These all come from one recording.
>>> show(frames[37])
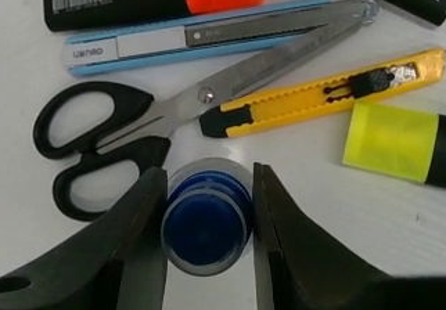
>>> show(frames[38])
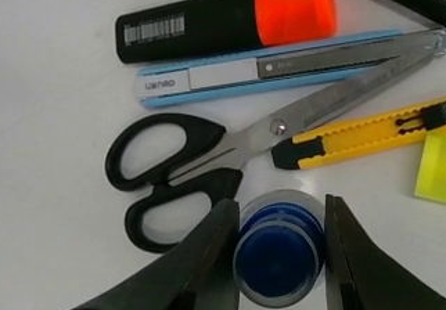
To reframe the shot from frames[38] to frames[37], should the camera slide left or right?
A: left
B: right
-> B
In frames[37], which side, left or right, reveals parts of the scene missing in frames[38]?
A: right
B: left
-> A
